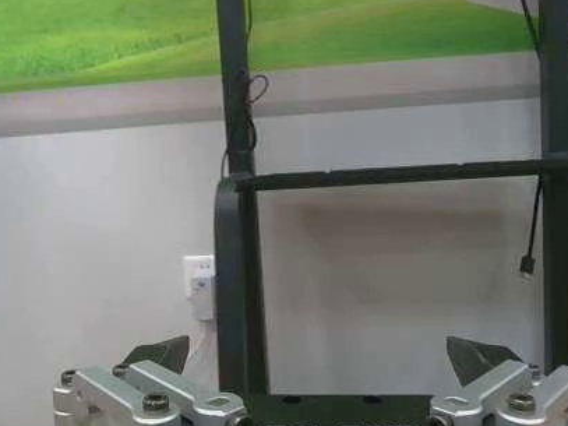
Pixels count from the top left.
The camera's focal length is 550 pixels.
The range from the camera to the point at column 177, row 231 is 43 in.
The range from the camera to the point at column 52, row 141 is 43 in.
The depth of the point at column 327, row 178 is 29 in.
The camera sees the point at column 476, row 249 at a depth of 41 in.
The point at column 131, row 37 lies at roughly 41 in from the camera.
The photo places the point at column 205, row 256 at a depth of 42 in.
